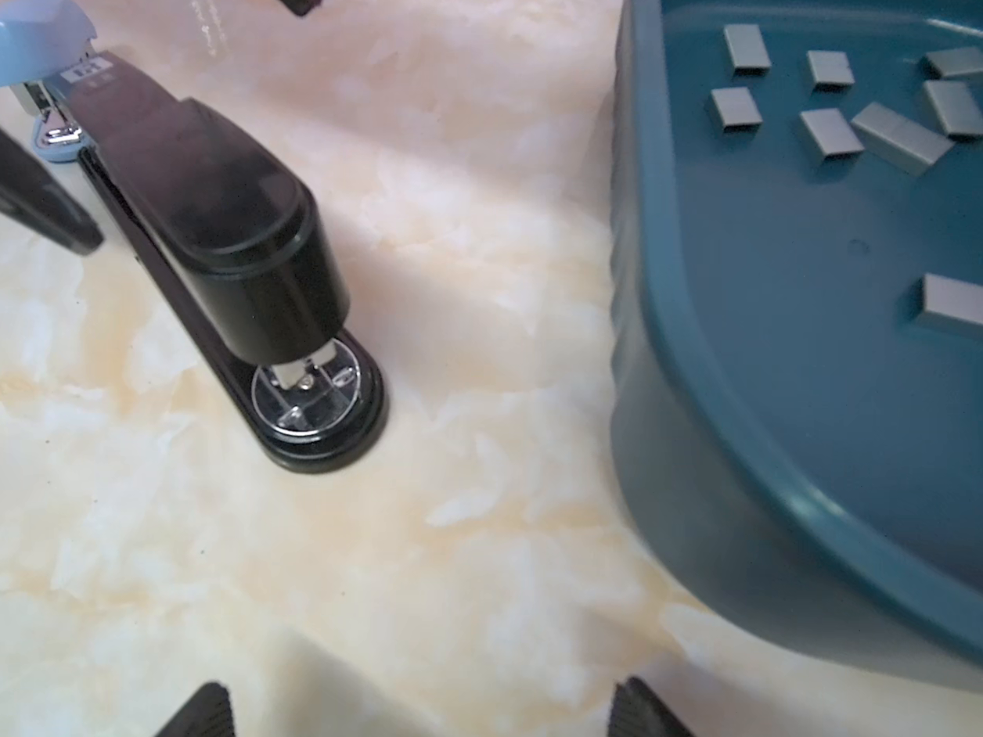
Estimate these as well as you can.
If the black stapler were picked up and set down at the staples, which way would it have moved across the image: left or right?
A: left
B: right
B: right
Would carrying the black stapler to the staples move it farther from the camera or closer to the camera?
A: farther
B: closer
A: farther
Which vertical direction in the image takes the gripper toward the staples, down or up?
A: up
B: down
A: up
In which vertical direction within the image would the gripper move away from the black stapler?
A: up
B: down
B: down
